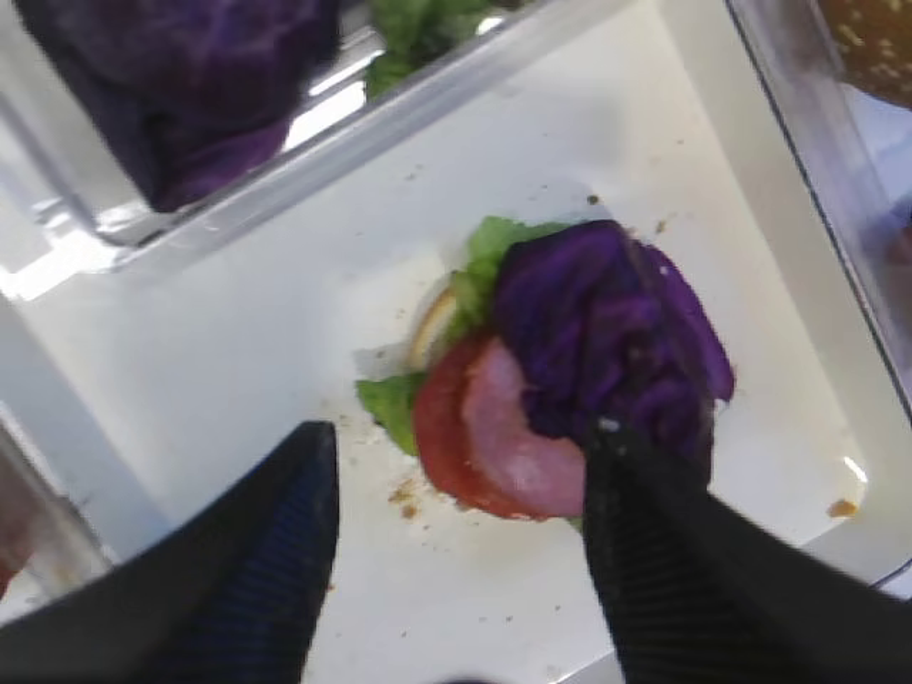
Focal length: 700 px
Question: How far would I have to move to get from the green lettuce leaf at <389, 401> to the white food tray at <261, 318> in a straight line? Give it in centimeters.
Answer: 5

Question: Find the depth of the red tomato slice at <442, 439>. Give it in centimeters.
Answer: 21

